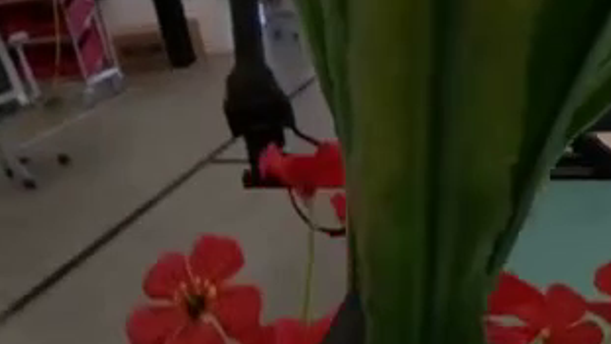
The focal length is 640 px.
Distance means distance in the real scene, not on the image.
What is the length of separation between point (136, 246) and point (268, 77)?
2.077 meters

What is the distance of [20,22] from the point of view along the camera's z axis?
14.779ft

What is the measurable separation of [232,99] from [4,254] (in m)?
2.418

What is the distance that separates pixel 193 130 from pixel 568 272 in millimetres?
3632

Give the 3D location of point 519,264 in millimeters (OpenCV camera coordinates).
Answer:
(216, 93, 630)

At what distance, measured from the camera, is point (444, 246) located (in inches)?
2.42

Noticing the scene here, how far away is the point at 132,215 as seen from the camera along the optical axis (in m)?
3.090

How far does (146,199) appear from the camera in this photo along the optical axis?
323.3cm

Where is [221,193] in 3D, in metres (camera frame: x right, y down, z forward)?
(-0.410, 0.109, 3.159)

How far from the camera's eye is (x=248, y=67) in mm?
868

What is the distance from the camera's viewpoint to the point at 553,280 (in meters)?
0.595

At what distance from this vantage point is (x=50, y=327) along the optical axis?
2317mm

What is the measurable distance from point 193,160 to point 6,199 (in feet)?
3.364

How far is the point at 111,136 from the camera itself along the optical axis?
4.259 metres

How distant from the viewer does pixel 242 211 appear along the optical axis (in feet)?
9.692

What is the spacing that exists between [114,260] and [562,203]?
229.0 centimetres

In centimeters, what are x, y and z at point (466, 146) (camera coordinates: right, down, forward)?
(1.5, -0.2, 5.8)
